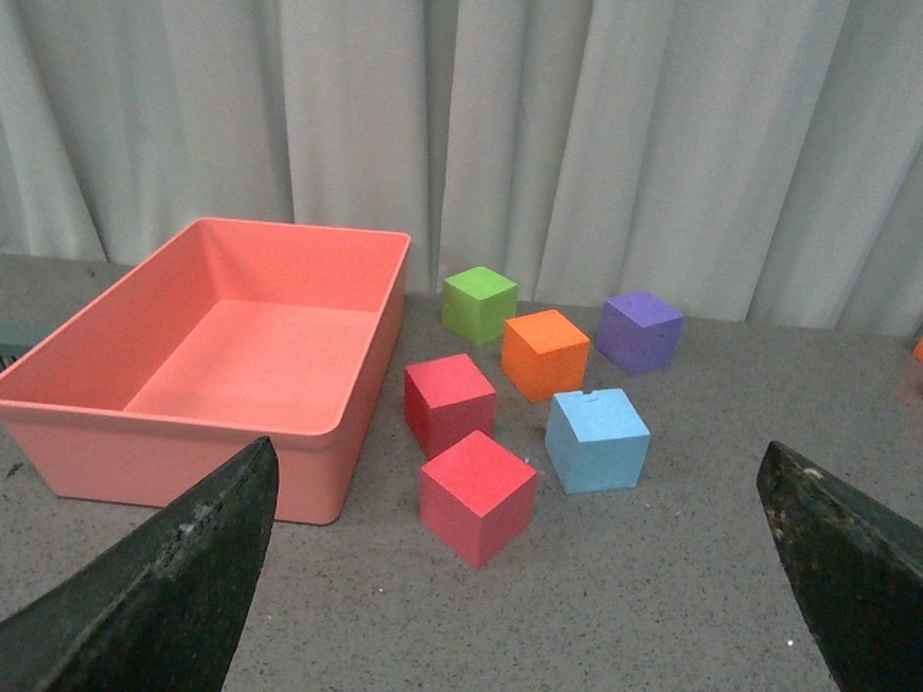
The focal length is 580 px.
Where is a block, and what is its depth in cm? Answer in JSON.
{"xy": [476, 486], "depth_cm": 39.1}
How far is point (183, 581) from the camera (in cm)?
7.1
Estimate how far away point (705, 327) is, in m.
0.709
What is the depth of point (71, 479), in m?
0.417
